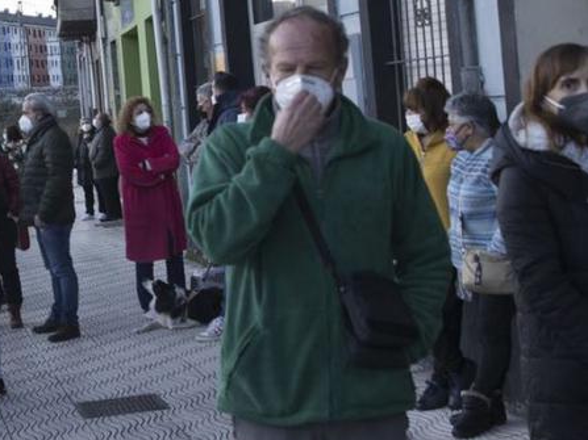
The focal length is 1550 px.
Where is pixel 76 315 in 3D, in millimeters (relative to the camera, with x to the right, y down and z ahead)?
(-1663, 736, 11814)

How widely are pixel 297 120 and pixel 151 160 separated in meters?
7.79

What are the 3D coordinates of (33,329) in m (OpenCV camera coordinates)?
(-2.04, 0.85, 12.05)

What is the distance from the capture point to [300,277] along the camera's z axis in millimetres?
3546

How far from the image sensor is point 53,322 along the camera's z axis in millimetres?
11790

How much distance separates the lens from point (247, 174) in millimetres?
3395

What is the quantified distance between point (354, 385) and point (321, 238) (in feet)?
1.12

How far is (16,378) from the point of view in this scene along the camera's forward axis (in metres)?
9.89

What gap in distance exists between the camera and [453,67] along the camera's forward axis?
8602mm

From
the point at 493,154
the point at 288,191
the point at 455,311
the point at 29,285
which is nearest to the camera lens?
the point at 288,191

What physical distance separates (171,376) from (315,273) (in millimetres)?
6175

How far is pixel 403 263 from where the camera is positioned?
12.3ft

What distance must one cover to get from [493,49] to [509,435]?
2048mm

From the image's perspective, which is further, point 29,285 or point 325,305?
point 29,285

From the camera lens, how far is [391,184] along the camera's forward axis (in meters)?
3.65

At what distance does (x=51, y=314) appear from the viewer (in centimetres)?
1189

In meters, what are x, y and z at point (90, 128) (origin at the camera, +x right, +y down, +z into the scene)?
(-3.64, -1.64, 27.47)

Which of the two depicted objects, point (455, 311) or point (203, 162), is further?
point (455, 311)

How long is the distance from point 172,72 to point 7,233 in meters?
5.51

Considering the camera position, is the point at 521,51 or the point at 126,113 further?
the point at 126,113

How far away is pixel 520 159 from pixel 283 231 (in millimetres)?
893

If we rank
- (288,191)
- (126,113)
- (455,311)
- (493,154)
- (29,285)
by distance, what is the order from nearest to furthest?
(288,191), (493,154), (455,311), (126,113), (29,285)

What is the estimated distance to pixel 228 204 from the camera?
135 inches
